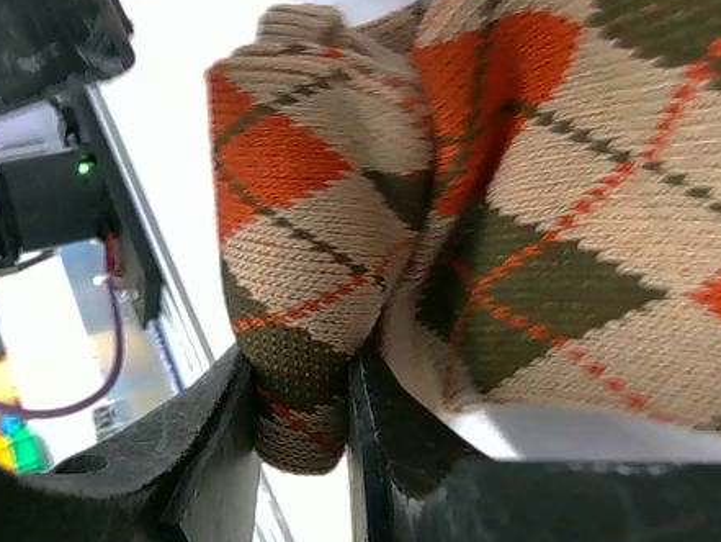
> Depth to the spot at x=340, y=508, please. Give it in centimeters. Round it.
It's about 3 cm away.
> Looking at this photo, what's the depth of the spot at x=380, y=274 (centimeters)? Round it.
11 cm.
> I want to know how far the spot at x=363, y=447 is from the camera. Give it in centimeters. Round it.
Approximately 8 cm.
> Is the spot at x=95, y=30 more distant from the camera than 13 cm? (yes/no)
no
